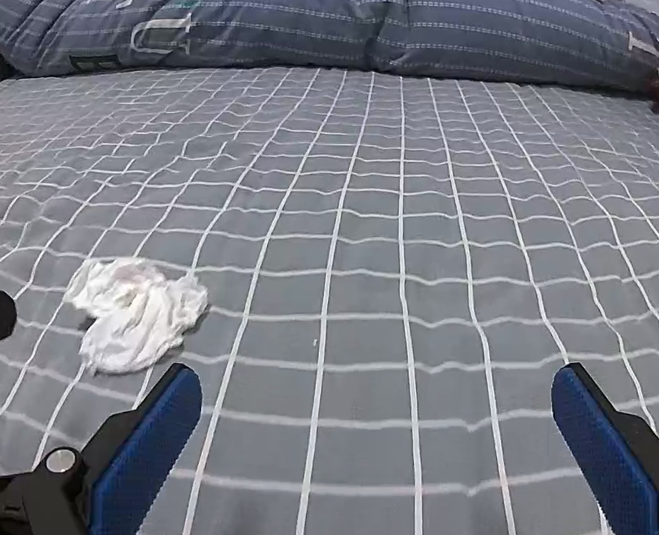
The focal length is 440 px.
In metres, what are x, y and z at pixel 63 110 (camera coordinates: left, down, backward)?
(0.489, -0.272, -0.646)

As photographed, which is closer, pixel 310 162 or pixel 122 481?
pixel 122 481

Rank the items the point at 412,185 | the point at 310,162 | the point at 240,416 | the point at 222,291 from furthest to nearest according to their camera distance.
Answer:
the point at 310,162
the point at 412,185
the point at 222,291
the point at 240,416

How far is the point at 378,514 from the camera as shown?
16.9 cm

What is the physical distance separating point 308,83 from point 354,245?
458 millimetres

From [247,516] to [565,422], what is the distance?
5.44 inches

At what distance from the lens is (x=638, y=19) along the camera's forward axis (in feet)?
2.045

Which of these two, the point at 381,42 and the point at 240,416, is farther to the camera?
the point at 381,42

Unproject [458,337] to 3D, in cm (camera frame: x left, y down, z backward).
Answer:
(-7.7, 4.3, -25.2)

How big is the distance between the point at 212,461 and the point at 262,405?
1.59 inches

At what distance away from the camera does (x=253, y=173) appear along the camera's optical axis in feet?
1.369

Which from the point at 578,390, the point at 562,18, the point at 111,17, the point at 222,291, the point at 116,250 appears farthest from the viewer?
the point at 111,17

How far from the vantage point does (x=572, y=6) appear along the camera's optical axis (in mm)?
619

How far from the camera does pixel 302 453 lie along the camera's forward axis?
7.60 inches

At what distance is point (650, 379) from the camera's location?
0.214 m

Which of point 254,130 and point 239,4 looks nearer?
point 254,130

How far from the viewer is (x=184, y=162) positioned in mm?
443

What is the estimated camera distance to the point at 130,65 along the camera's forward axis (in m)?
0.803

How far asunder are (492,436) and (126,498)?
0.595ft

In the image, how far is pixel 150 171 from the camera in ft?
1.408

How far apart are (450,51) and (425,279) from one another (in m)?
0.564

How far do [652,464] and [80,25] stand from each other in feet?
3.589

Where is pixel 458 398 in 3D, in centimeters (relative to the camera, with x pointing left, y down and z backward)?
(-6.7, 7.0, -21.9)
